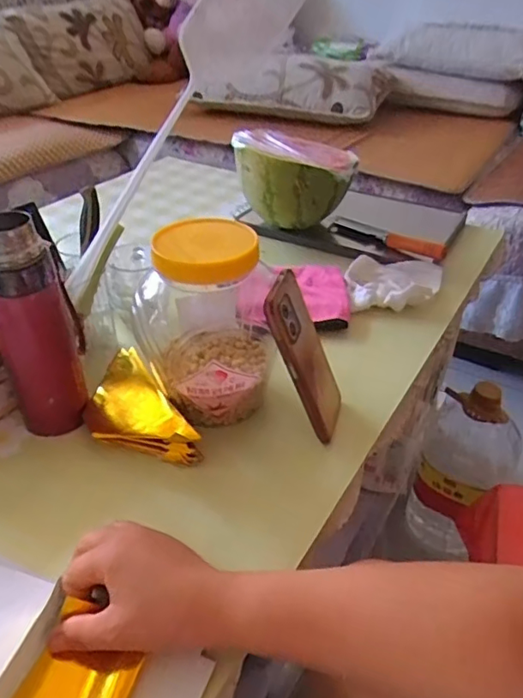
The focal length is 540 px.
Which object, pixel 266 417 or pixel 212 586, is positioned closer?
pixel 212 586

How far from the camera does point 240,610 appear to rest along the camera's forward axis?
345 mm

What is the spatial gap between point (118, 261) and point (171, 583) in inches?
18.28

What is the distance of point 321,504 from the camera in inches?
19.63

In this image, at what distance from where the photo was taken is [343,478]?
50.9 cm

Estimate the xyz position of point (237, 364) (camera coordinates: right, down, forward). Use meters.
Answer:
(-0.025, 0.017, 0.564)

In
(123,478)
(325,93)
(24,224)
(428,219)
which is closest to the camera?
(24,224)

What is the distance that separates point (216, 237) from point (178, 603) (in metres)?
0.313

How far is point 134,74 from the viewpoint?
2.076 meters

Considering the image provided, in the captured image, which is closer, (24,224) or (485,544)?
(24,224)

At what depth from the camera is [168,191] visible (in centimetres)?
102.8

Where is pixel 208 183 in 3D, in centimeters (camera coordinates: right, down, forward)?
(-11.0, -34.5, 112.2)

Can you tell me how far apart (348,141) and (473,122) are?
0.397m

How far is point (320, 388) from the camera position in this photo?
52.6 centimetres

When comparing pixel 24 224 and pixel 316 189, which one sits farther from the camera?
pixel 316 189

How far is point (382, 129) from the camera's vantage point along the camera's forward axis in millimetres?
1807

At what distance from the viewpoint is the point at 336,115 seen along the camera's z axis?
5.251 feet

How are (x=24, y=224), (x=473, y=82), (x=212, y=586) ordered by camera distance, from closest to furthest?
(x=212, y=586) < (x=24, y=224) < (x=473, y=82)

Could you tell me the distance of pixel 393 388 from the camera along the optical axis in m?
0.686

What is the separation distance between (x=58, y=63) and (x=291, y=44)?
2.849ft

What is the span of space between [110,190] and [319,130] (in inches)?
36.48

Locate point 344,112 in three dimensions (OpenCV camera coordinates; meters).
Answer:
(0.242, -0.692, 1.581)

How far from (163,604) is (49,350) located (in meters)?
0.260
